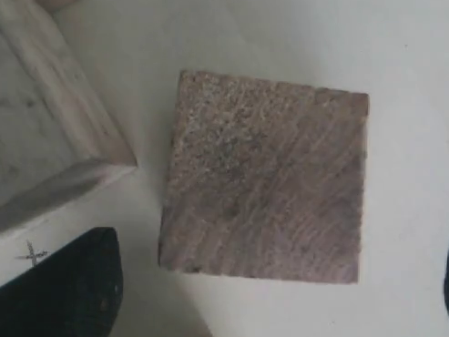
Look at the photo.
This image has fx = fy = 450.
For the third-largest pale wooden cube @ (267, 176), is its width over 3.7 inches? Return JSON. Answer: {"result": false}
